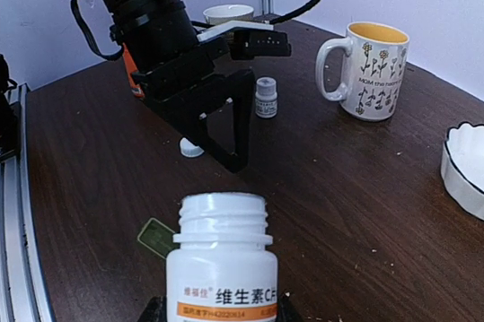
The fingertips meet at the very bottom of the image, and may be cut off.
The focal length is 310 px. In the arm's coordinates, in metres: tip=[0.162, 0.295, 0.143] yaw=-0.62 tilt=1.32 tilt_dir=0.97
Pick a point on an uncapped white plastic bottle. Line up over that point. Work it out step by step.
Uncapped white plastic bottle: pixel (222, 287)
Where the gripper would land: (223, 313)
Offset right in the picture ~ 0.002 m
Offset up in the picture ~ -0.003 m
Picture right, in the arm's axes = (cos(yaw), sin(yaw)) = (cos(-0.62), sin(-0.62)) = (0.814, -0.581)
Picture up, in the arm's axes = (-sin(yaw), cos(yaw)) = (0.581, 0.814)
Move = offset right * picture right + offset up * picture up = 0.002 * (0.814, -0.581) + (-0.003) * (0.581, 0.814) = (0.000, -0.004) m
Target = tip + move = (0.162, 0.295) + (0.000, -0.004) = (0.162, 0.291) m
Length of the move = sqrt(0.000**2 + (-0.004)**2) = 0.004 m
Already lined up (within 0.02 m)? 0.004 < 0.02, so yes
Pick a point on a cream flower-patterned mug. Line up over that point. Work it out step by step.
Cream flower-patterned mug: pixel (372, 67)
Where the gripper would land: (223, 313)
Offset right in the picture ~ 0.185 m
Offset up in the picture ~ 0.288 m
Picture right, in the arm's axes = (cos(yaw), sin(yaw)) = (cos(-0.62), sin(-0.62)) = (0.814, -0.581)
Picture up, in the arm's axes = (-sin(yaw), cos(yaw)) = (0.581, 0.814)
Move = offset right * picture right + offset up * picture up = 0.185 * (0.814, -0.581) + 0.288 * (0.581, 0.814) = (0.318, 0.127) m
Target = tip + move = (0.162, 0.295) + (0.318, 0.127) = (0.480, 0.422) m
Length of the move = sqrt(0.318**2 + 0.127**2) = 0.342 m
Already lined up (within 0.02 m)? 0.342 >= 0.02, so no
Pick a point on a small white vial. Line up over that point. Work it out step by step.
Small white vial: pixel (266, 99)
Where the gripper would land: (223, 313)
Offset right in the picture ~ 0.052 m
Offset up in the picture ~ 0.313 m
Picture right, in the arm's axes = (cos(yaw), sin(yaw)) = (cos(-0.62), sin(-0.62)) = (0.814, -0.581)
Picture up, in the arm's axes = (-sin(yaw), cos(yaw)) = (0.581, 0.814)
Move = offset right * picture right + offset up * picture up = 0.052 * (0.814, -0.581) + 0.313 * (0.581, 0.814) = (0.224, 0.225) m
Target = tip + move = (0.162, 0.295) + (0.224, 0.225) = (0.386, 0.520) m
Length of the move = sqrt(0.224**2 + 0.225**2) = 0.317 m
Already lined up (within 0.02 m)? 0.317 >= 0.02, so no
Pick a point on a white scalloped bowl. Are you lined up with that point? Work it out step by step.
White scalloped bowl: pixel (475, 170)
Where the gripper would land: (223, 313)
Offset right in the picture ~ 0.301 m
Offset up in the picture ~ 0.166 m
Picture right, in the arm's axes = (cos(yaw), sin(yaw)) = (cos(-0.62), sin(-0.62)) = (0.814, -0.581)
Picture up, in the arm's axes = (-sin(yaw), cos(yaw)) = (0.581, 0.814)
Move = offset right * picture right + offset up * picture up = 0.301 * (0.814, -0.581) + 0.166 * (0.581, 0.814) = (0.341, -0.040) m
Target = tip + move = (0.162, 0.295) + (0.341, -0.040) = (0.503, 0.255) m
Length of the move = sqrt(0.341**2 + (-0.040)**2) = 0.343 m
Lined up (within 0.02 m)? 0.343 >= 0.02, so no
